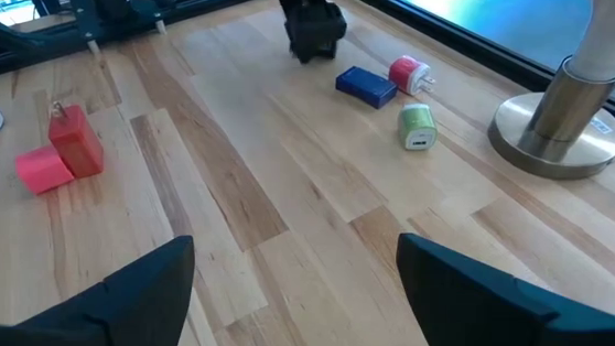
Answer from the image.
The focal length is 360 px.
lateral move to align with the red block at (72,136)	19.4 centimetres left
sideways move to the blue block at (358,82)	8.8 centimetres right
the blue block at (358,82) forward offset from the gripper tips along the approach axis	32.1 centimetres
distance camera to the red block at (72,136)	32.7 centimetres
Hand cam up/down from the gripper axis for the blue block at (358,82)	up
